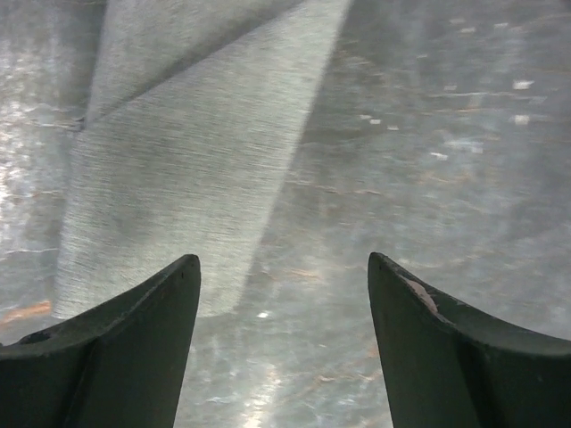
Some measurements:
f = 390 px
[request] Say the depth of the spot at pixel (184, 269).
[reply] It's about 12.7 cm away.
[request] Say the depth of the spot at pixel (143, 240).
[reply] It's about 18.7 cm away.
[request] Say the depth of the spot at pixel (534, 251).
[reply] It's about 33.3 cm away.
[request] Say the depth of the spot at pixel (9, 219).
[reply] It's about 16.2 cm away.
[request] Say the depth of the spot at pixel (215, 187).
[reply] It's about 19.3 cm away.
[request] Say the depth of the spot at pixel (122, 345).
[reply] It's about 8.0 cm away.
